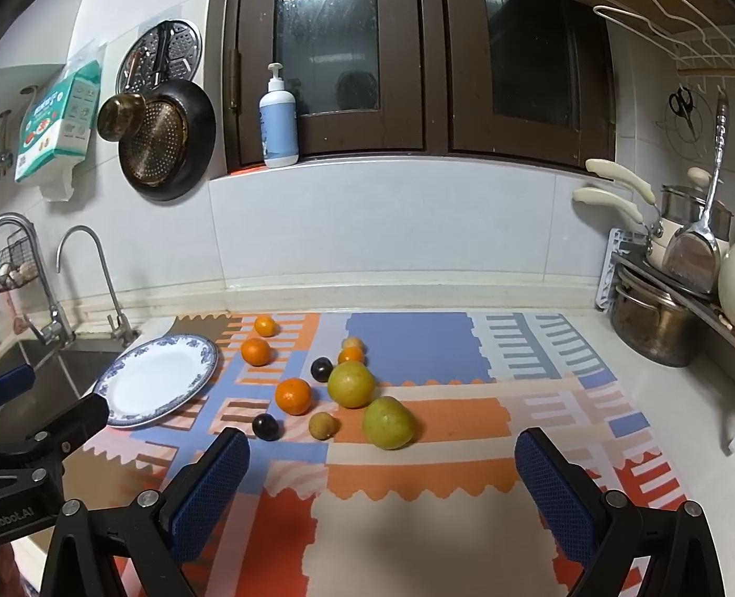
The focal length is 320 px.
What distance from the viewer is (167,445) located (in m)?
0.277

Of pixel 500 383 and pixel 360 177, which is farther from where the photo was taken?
pixel 360 177

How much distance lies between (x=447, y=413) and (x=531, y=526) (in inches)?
5.96

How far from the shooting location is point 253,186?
491 mm

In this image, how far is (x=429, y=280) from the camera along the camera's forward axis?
1.767 feet

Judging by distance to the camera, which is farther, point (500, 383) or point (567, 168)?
point (567, 168)

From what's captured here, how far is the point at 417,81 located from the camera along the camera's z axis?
1.522 ft

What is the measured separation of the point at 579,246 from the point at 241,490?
0.627 m

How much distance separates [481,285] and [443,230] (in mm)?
114

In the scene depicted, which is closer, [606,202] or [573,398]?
[573,398]

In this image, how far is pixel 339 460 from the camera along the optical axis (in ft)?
0.878

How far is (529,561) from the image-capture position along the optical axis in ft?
0.511

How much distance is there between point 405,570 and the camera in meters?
0.167

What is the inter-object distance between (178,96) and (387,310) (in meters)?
0.521

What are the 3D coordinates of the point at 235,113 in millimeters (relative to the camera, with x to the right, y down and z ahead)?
(-246, -349, 494)

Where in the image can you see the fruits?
[350, 384]

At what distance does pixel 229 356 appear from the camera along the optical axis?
434 millimetres

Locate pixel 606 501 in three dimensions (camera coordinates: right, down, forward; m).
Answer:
(0.061, 0.050, 0.053)
